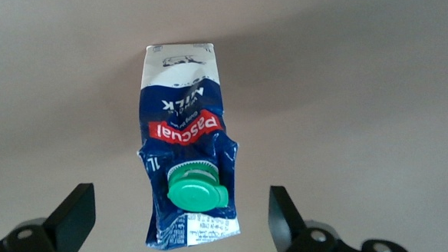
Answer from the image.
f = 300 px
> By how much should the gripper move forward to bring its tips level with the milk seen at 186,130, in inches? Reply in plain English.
Along where the gripper points, the separation between its tips and the milk seen at 186,130 is 1.5 inches.
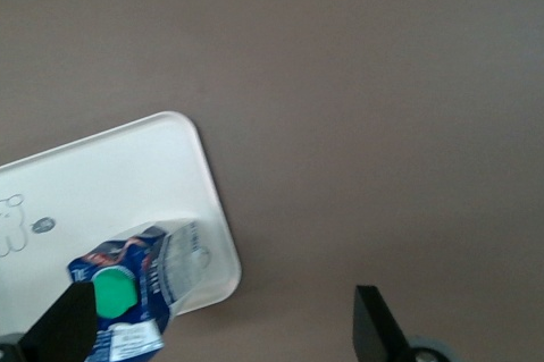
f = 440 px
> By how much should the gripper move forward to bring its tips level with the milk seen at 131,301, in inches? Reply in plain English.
Along where the gripper points, the separation between its tips and the milk seen at 131,301 is 6.0 inches.
